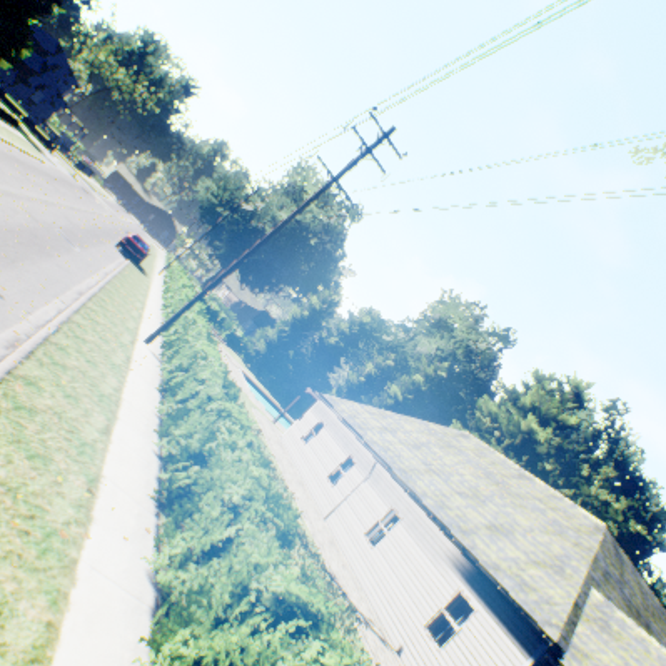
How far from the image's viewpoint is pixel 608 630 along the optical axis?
43.7ft

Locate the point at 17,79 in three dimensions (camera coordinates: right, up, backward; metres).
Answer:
(-39.81, 32.00, -70.76)

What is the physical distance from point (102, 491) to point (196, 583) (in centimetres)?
244

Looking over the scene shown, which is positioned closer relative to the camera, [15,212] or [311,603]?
[311,603]

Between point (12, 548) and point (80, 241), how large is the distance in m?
23.1

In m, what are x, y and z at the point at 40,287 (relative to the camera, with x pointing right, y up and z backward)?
(-7.32, 1.10, -13.85)

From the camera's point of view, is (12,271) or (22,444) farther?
(12,271)

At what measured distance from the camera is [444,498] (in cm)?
1915

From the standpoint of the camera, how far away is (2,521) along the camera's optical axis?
5.47 metres

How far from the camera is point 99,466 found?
826cm

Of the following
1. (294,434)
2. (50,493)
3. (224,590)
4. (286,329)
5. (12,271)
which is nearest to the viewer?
(224,590)

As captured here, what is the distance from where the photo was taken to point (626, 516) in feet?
234

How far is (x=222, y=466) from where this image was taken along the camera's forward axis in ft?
27.0

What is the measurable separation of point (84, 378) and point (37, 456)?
4050 mm

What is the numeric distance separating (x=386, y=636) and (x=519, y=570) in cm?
434

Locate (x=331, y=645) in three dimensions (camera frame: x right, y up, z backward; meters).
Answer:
(-0.01, -3.23, -5.41)

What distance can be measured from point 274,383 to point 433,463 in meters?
36.8

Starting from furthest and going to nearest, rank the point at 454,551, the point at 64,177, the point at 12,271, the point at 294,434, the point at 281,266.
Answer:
1. the point at 281,266
2. the point at 64,177
3. the point at 294,434
4. the point at 454,551
5. the point at 12,271

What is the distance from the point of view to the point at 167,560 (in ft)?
25.2

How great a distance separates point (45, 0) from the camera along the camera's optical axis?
169ft

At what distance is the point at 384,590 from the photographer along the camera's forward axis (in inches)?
667

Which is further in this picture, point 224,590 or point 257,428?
point 257,428

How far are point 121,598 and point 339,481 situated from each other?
58.8 feet
